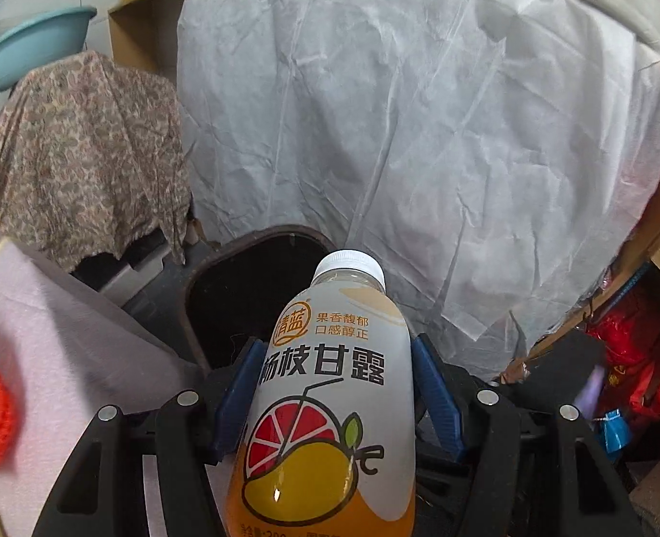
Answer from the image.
Where along the depth axis is the spot at (106,334), counting from the camera, in centimetres?

18.6 cm

I need the actual distance from the dark trash bin at (261,236) to the juice bottle at (328,404), not the on-screen one. Use centimetres.

32.5 cm

depth of the white sheet at (410,134)
Use centimetres.

26.2 cm

Which is the more faraway one, the dark trash bin at (261,236) or the juice bottle at (328,404)?

The dark trash bin

Quick one: the spot at (205,297) nearer the lens than the spot at (161,372)? Yes or no?

No

Taking 3.7 cm as the threshold, is the spot at (342,451) beyond it from the camera? Yes or no?

Yes

Is the camera more than 20 cm away from the spot at (399,326)? Yes or no?

No

